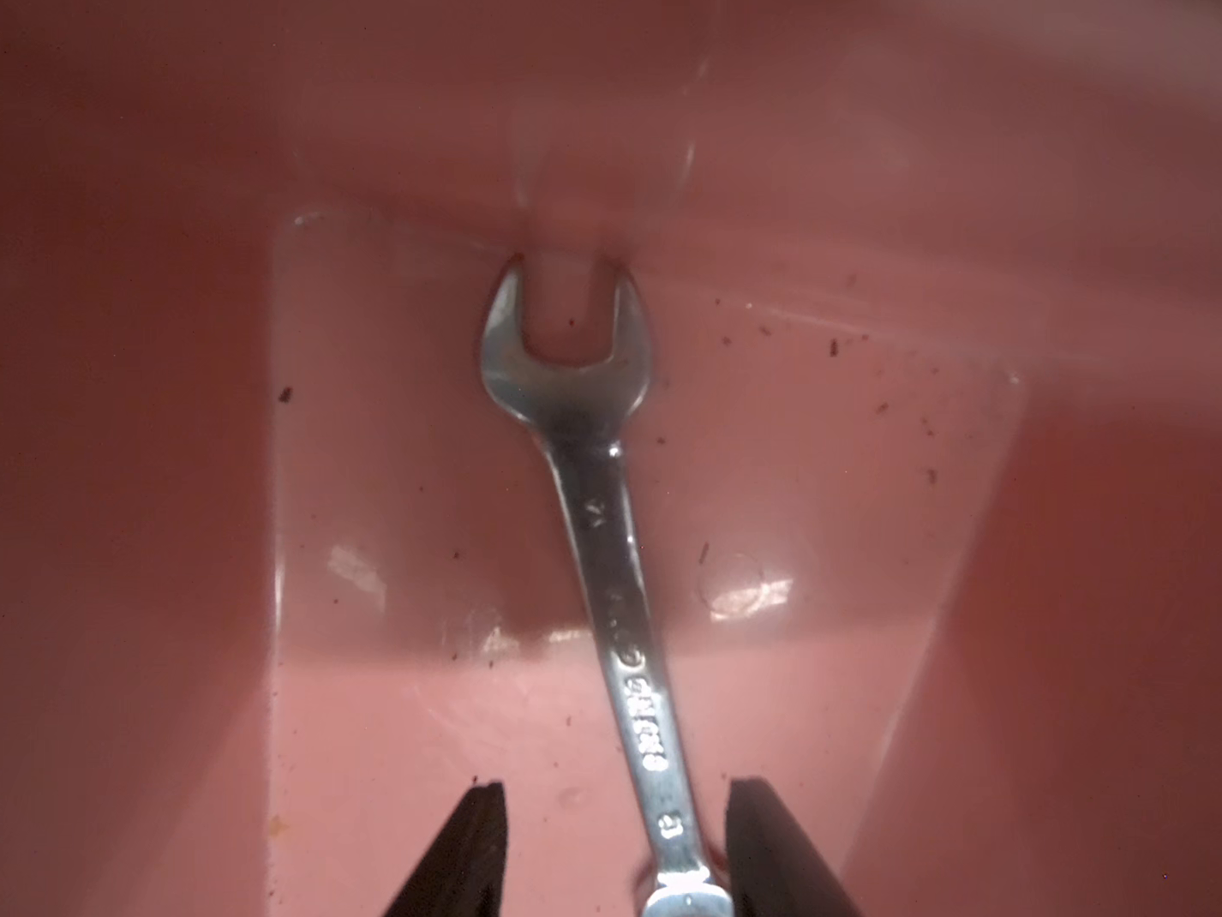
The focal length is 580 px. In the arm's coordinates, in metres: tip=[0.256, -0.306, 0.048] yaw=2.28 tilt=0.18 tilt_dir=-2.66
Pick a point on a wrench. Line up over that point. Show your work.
Wrench: pixel (612, 567)
Where the gripper would land: (621, 677)
Error right in the image ≈ 0.000 m
Error up in the image ≈ 0.024 m
Image right, in the arm's axes = (cos(yaw), sin(yaw)) = (cos(2.28), sin(2.28)) = (-0.651, 0.759)
Image up, in the arm's axes = (-sin(yaw), cos(yaw)) = (-0.759, -0.651)
Move = error right × image right + error up × image up = 0.000 × (-0.651, 0.759) + 0.024 × (-0.759, -0.651) = (-0.018, -0.016) m
Target = tip + move = (0.256, -0.306) + (-0.018, -0.016) = (0.238, -0.322) m
Length of the move = √((-0.018)² + (-0.016)²) = 0.024 m
Lined up before the move (within 0.02 m)? 0.024 ≥ 0.02, so no
